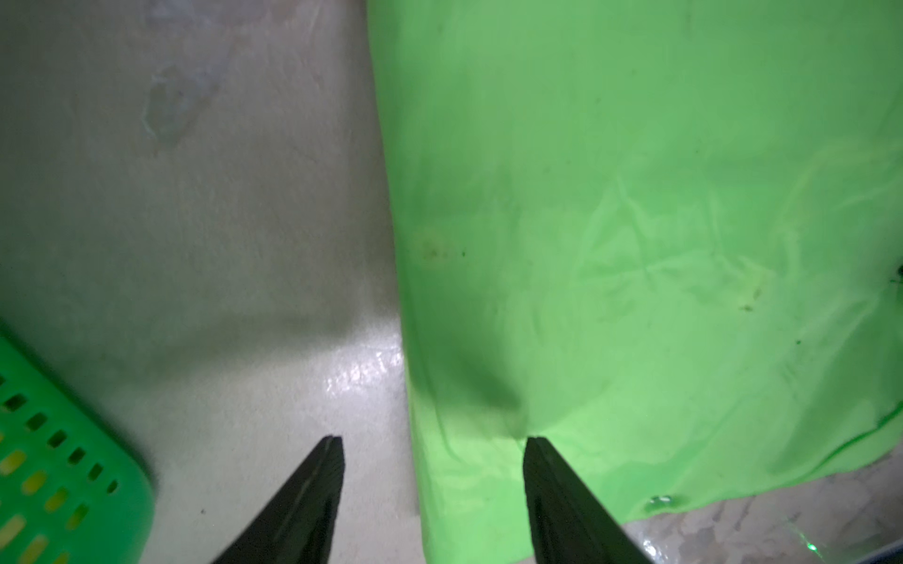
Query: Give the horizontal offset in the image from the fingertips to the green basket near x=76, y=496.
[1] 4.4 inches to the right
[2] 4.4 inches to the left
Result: 2
